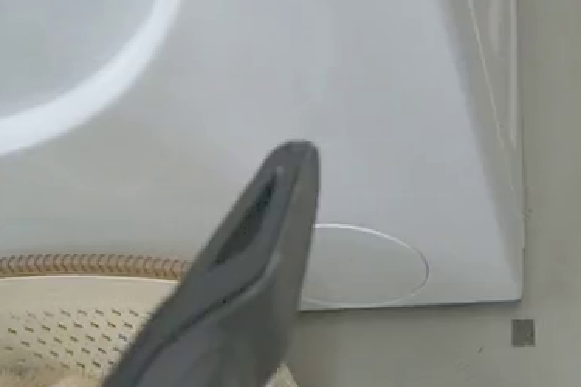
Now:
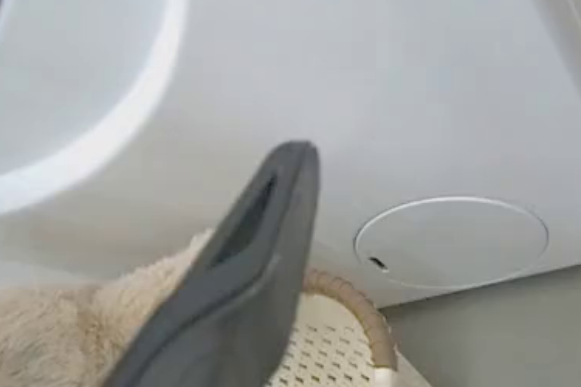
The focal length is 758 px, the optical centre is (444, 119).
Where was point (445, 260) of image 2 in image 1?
[334, 279]
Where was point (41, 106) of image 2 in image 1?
[2, 74]
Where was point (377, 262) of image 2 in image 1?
hidden
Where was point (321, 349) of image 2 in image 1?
hidden
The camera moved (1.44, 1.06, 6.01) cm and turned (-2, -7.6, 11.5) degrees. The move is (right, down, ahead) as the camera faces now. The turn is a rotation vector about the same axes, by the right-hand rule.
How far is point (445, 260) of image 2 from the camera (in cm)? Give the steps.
Same point in image 1: (334, 279)
Lens distortion: small
Corrected for the turn = (334, 279) rotated by (2, 7.6, -11.5) degrees = (466, 259)
Shift in x = 466 - 445 = 21 px
Pixels from centre = 466 - 444 = 22 px
Depth = (focal length * move right - pixels from centre * move ahead) / shift = (758 * 1.44 - 22 * 6.01) / 21 = (1091.52 - 132.22) / 21 = 959.3 / 21 = 45.7 cm
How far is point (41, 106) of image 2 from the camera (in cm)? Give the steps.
Same point in image 1: (2, 74)
Lens distortion: small
Corrected for the turn = (2, 74) rotated by (2, 7.6, -11.5) degrees = (124, 125)
Shift in x = 124 - 41 = 83 px
Pixels from centre = 124 - 444 = -320 px
Depth = (focal length * move right - pixels from centre * move ahead) / shift = (758 * 1.44 - (-320) * 6.01) / 83 = (1091.52 - (-1923.2)) / 83 = 3014.72 / 83 = 36.3 cm
